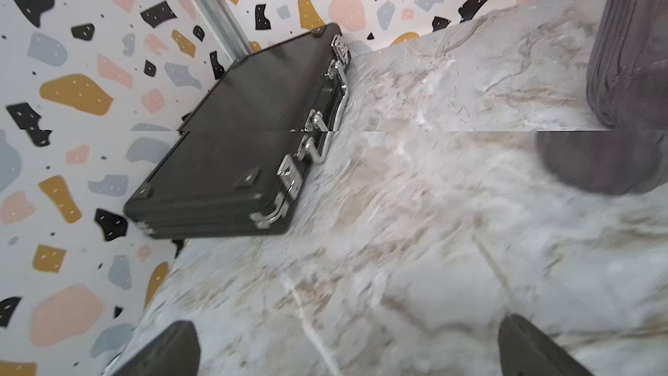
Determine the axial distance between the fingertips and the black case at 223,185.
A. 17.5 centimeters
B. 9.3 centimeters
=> A
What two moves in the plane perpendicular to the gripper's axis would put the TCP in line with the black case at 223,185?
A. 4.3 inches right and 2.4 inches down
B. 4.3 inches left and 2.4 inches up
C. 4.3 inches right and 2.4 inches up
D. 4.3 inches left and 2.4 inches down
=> D
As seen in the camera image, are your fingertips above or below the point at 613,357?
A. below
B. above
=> B
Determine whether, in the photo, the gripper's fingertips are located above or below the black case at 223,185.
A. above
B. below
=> B
